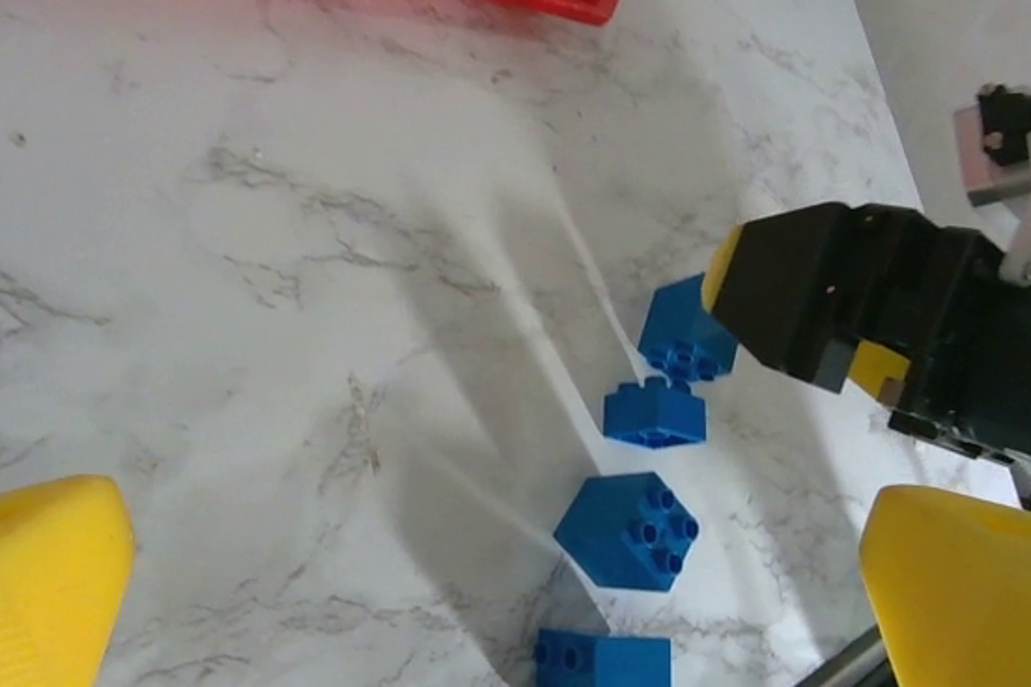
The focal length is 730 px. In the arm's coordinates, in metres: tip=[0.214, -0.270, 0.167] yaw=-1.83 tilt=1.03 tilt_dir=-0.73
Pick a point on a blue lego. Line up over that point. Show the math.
Blue lego: pixel (626, 529)
Going straight down, the gripper lands at: (180, 538)
Error right in the picture: about 0.143 m
Error up in the picture: about 0.006 m
Picture right, in the arm's axes = (cos(yaw), sin(yaw)) = (cos(-1.83), sin(-1.83)) = (-0.256, -0.967)
Picture up, in the arm's axes = (-sin(yaw), cos(yaw)) = (0.967, -0.256)
Move = error right * picture right + error up * picture up = 0.143 * (-0.256, -0.967) + 0.006 * (0.967, -0.256) = (-0.031, -0.140) m
New position = tip + move = (0.214, -0.270) + (-0.031, -0.140) = (0.183, -0.410) m
Distance to move = sqrt((-0.031)^2 + (-0.140)^2) = 0.143 m
Lined up before moving (within 0.02 m)? 0.143 >= 0.02, so no
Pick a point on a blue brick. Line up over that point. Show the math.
Blue brick: pixel (660, 415)
Going straight down, the gripper lands at: (180, 538)
Error right in the picture: about 0.173 m
Error up in the picture: about 0.052 m
Picture right, in the arm's axes = (cos(yaw), sin(yaw)) = (cos(-1.83), sin(-1.83)) = (-0.256, -0.967)
Picture up, in the arm's axes = (-sin(yaw), cos(yaw)) = (0.967, -0.256)
Move = error right * picture right + error up * picture up = 0.173 * (-0.256, -0.967) + 0.052 * (0.967, -0.256) = (0.006, -0.181) m
New position = tip + move = (0.214, -0.270) + (0.006, -0.181) = (0.220, -0.451) m
Distance to move = sqrt(0.006^2 + (-0.181)^2) = 0.181 m
Lined up before moving (within 0.02 m)? 0.181 >= 0.02, so no
